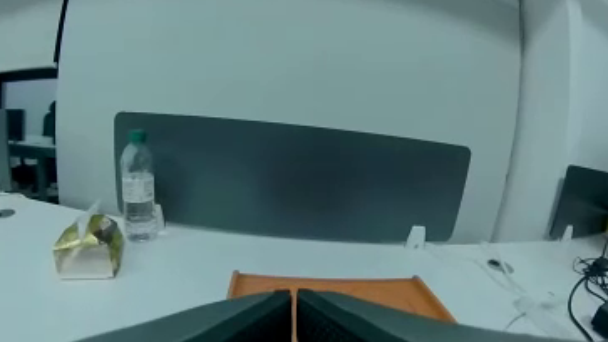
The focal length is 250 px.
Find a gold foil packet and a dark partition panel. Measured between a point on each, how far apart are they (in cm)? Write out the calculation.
Gold foil packet: pixel (87, 248), depth ~ 32.9 cm
Dark partition panel: pixel (287, 176), depth ~ 53.9 cm
Gap across the image ~ 33.3 cm
Depth gap = 53.9 - 32.9 = 21.0 cm
Total distance = sqrt(gap across the image**2 + depth gap**2) = sqrt(33.3**2 + 21.0**2) = 39.4 cm
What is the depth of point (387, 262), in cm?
50.7
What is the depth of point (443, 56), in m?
0.753
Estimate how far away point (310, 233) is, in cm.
57.1
